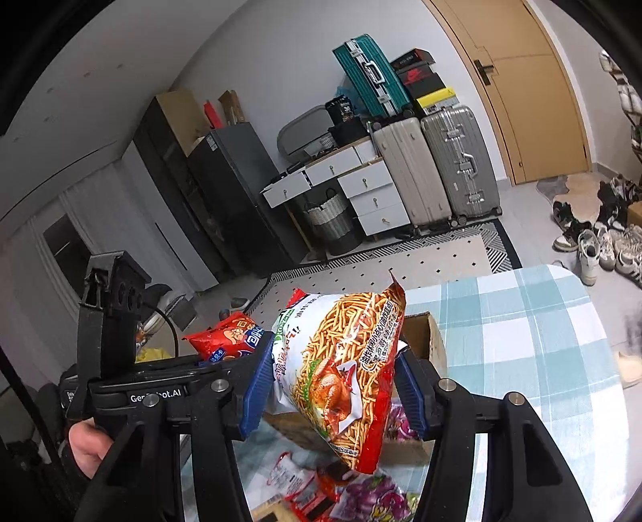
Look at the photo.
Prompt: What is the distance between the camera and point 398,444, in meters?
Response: It's about 0.174 meters away.

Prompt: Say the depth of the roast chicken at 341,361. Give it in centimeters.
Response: It's about 8.9 centimeters away.

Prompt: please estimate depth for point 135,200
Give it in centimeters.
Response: Maybe 246.4 centimeters.

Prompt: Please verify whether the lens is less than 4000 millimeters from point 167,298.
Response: yes

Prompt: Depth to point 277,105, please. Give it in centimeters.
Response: Around 176.6 centimeters.

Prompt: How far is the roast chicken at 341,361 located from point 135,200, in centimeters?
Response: I get 378.1 centimeters.

